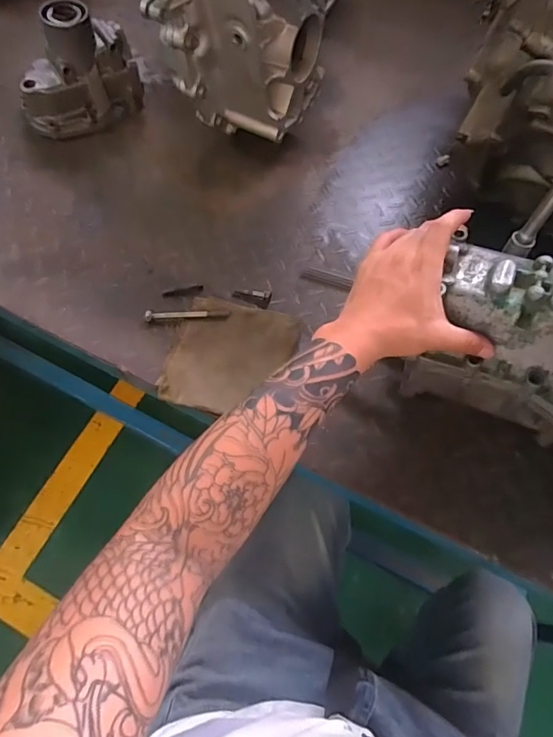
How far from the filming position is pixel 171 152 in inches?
28.04

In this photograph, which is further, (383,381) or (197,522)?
(383,381)

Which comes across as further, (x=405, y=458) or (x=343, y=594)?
(x=343, y=594)

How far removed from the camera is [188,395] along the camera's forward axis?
540 millimetres

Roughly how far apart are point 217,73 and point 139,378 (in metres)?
0.406

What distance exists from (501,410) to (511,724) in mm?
400

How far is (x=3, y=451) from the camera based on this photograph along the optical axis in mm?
1329

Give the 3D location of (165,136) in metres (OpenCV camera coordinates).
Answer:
(-0.172, -0.361, 0.727)

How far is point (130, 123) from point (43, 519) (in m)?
0.893

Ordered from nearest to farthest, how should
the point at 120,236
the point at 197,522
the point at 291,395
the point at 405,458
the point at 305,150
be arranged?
the point at 197,522
the point at 291,395
the point at 405,458
the point at 120,236
the point at 305,150

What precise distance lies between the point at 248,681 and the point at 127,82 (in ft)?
2.703

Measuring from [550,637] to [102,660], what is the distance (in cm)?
68.1

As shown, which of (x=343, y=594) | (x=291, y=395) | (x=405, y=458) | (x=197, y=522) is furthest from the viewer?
(x=343, y=594)

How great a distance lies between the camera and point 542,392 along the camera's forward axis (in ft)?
1.415

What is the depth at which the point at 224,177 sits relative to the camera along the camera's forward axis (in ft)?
2.264

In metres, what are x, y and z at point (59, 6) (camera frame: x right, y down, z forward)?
(-0.297, -0.498, 0.637)

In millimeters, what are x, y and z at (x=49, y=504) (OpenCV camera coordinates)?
(-538, 321, 1142)

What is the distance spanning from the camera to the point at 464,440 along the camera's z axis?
535mm

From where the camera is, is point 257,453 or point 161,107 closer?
point 257,453

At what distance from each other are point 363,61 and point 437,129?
0.192 m

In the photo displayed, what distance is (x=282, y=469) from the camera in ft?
1.214

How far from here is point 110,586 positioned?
0.976ft

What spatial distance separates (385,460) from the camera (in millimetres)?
521
